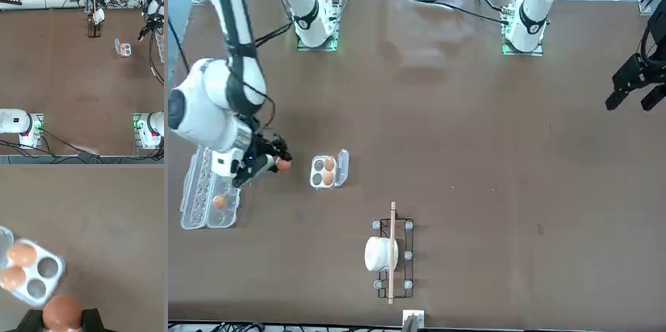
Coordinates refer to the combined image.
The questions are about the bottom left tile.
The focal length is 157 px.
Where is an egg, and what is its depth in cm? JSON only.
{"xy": [62, 316], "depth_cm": 12.3}
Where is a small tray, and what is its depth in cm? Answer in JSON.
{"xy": [54, 273], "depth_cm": 30.9}
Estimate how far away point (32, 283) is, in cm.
29.8
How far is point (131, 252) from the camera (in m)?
0.287
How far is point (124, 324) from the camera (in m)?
0.302
